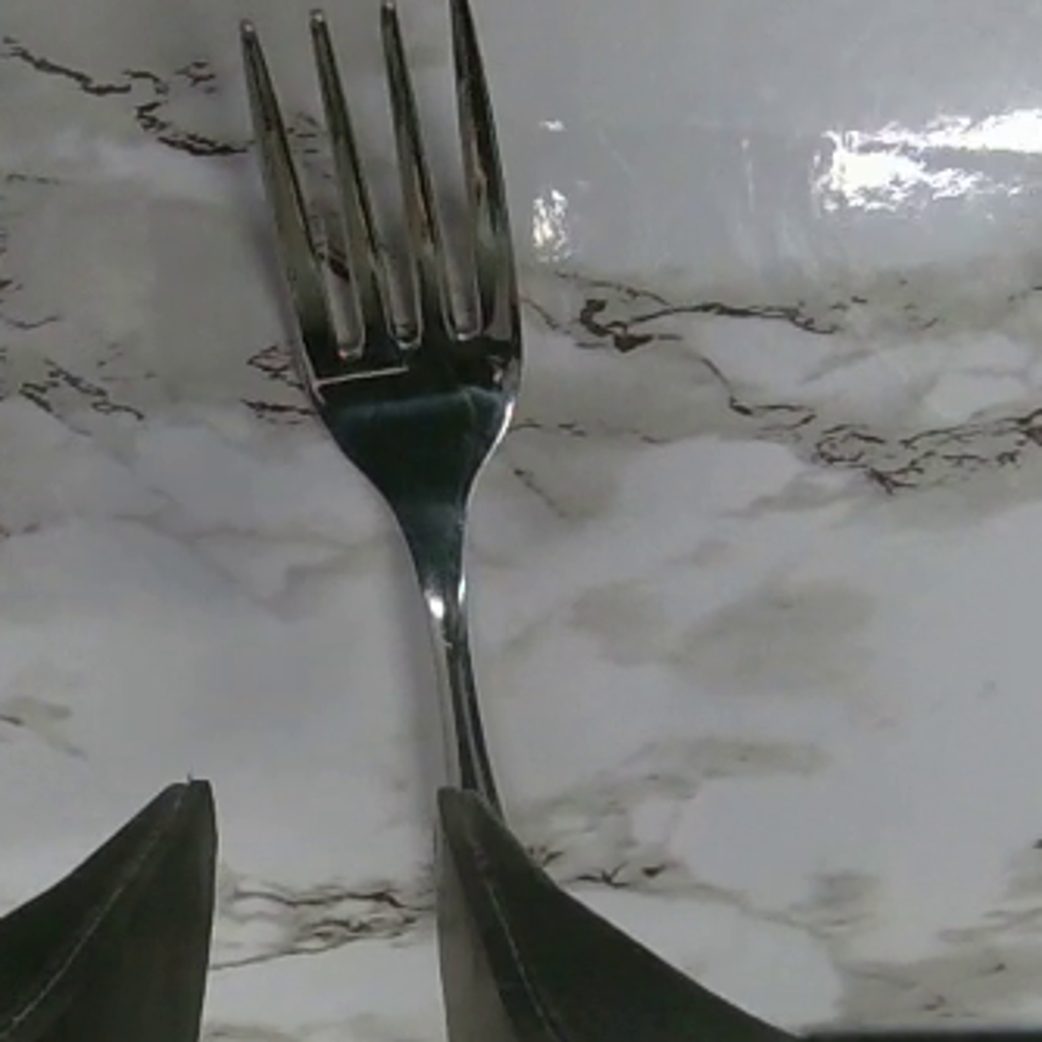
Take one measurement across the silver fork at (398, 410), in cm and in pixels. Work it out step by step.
True size ≈ 2.4 cm
Endpoints: (326, 425), (516, 388)
Size in the image = sqrt((516 - 326)^2 + (425 - 388)^2) = 194 px
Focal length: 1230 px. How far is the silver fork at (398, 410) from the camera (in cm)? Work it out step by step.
Depth = focal length * true size / size in the image = 1230 * 2.4 / 194 = 15.2 cm
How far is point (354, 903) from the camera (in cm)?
21.5
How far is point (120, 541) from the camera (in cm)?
16.6
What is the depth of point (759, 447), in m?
0.157
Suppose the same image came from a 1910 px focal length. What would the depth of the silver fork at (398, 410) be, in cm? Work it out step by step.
Depth = focal length * true size / size in the image = 1910 * 2.4 / 194 = 23.6 cm
